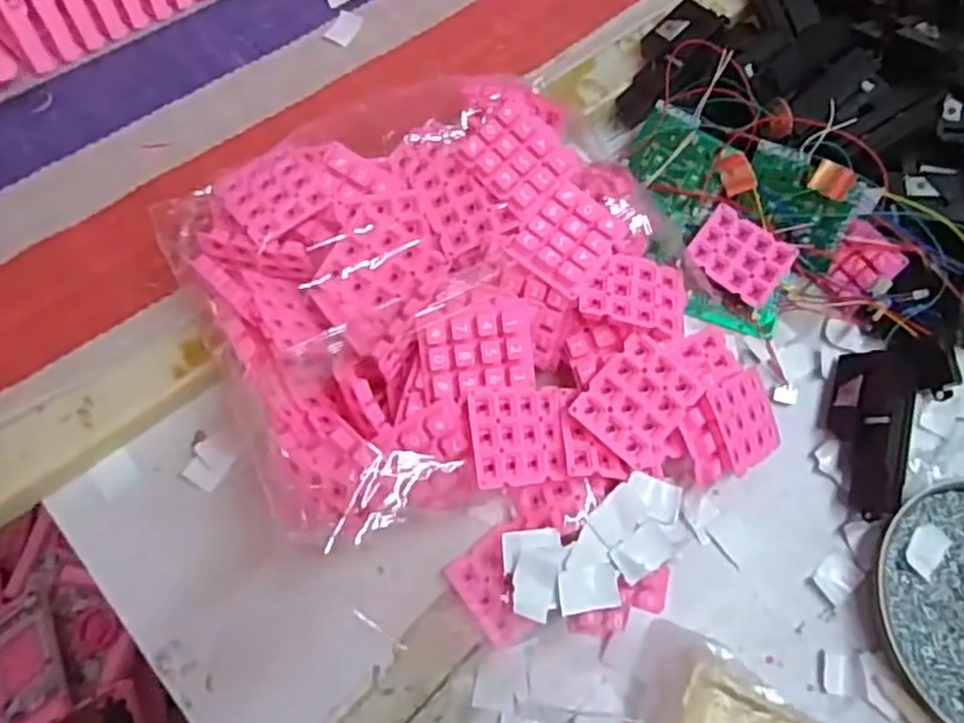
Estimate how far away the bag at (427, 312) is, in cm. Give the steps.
Edge pixels: (256, 454), (683, 272)
Real size ≈ 26.7 cm
Size in the image = √((683 − 256)² + (454 − 272)²) = 464 px
Focal length ≈ 710 px
Distance from the camera = focal length × real size / size in the image = 710 × 26.7 / 464 = 40.9 cm
